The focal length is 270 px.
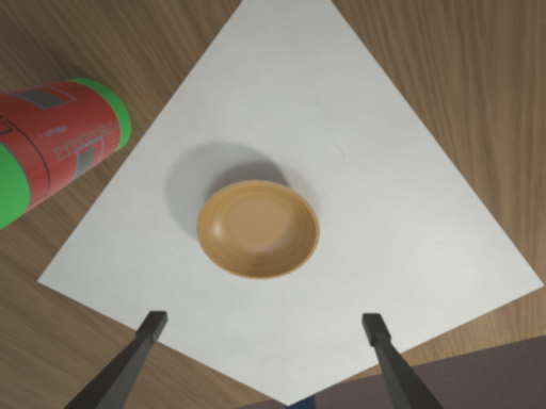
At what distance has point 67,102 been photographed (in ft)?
0.497

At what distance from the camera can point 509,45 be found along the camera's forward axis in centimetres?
17.4

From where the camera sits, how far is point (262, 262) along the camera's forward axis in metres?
0.257

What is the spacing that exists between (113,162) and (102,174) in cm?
1.6

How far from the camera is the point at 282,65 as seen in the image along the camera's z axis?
18.2cm

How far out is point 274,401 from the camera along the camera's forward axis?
1.829 meters

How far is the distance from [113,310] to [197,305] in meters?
0.098

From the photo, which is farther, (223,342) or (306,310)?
(223,342)

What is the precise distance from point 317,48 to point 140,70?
119 mm

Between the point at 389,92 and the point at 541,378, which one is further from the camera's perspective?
the point at 541,378

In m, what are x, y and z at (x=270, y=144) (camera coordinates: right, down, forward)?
(-0.002, -0.046, 0.209)

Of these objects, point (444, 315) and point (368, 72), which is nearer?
point (368, 72)

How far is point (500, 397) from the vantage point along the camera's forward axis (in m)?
1.768

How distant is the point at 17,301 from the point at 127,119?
271 millimetres

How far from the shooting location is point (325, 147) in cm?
21.0

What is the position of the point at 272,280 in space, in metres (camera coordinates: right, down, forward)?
(-0.001, 0.079, 0.284)

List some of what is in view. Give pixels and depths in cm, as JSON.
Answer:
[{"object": "bowl", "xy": [258, 229], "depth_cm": 24.6}]

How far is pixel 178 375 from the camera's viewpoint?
1.249 feet
